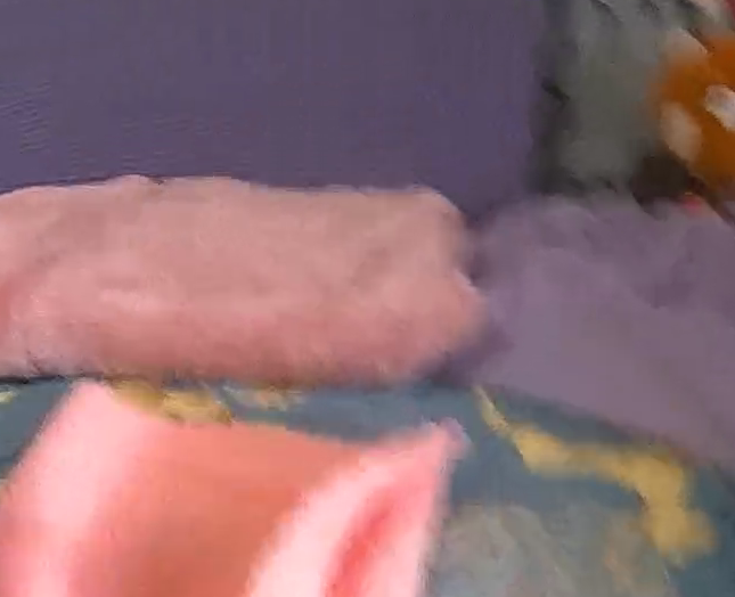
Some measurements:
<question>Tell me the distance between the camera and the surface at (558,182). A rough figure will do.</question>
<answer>Roughly 712 mm from the viewpoint.</answer>
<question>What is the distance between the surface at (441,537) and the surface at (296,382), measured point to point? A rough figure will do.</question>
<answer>Roughly 130 mm.</answer>
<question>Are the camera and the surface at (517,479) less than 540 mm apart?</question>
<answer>yes</answer>
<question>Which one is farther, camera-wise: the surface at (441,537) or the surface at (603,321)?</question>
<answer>I'd go with the surface at (603,321).</answer>
